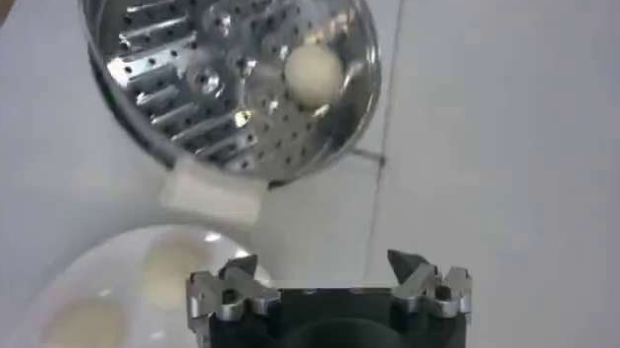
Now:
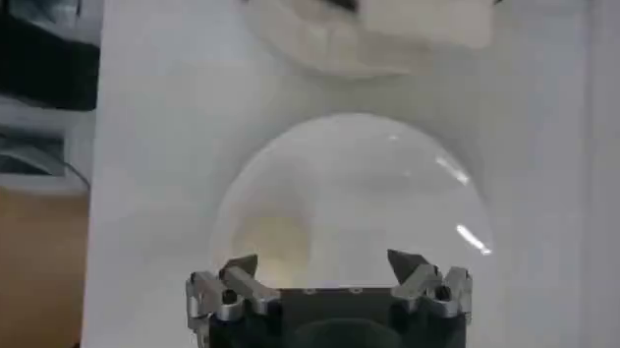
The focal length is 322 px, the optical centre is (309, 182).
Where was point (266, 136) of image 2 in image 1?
[111, 229]
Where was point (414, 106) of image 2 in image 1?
[245, 222]
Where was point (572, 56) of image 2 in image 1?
[365, 203]
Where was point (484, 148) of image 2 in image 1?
[294, 262]
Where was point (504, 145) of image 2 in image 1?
[309, 262]
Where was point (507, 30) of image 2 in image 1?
[325, 178]
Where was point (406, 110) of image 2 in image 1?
[238, 225]
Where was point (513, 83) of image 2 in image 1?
[323, 215]
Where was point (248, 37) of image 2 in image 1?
[116, 144]
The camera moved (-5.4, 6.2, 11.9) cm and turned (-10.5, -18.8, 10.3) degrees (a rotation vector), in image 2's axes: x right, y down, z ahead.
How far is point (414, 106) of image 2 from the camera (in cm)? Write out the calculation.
Match in image 1: (245, 222)
Lens distortion: small
Without the rotation = (245, 222) rotated by (10.5, 18.8, -10.3) degrees = (354, 164)
Disparity in x = 354 - 414 = -60 px
Pixels from centre = 354 - 309 = 45 px
Depth = (focal length × move right - pixels from centre × move ahead) / disparity = (322 × (-5.4) - 45 × 11.9) / (-60) = (-1738.8 - 535.5) / (-60) = -2274.3 / (-60) = 37.9 cm
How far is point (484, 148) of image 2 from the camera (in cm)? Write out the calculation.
Match in image 1: (294, 262)
Lens distortion: small
Without the rotation = (294, 262) rotated by (10.5, 18.8, -10.3) degrees = (410, 195)
Disparity in x = 410 - 484 = -74 px
Pixels from centre = 410 - 309 = 101 px
Depth = (focal length × move right - pixels from centre × move ahead) / disparity = (322 × (-5.4) - 101 × 11.9) / (-74) = (-1738.8 - 1201.9) / (-74) = -2940.7 / (-74) = 39.7 cm
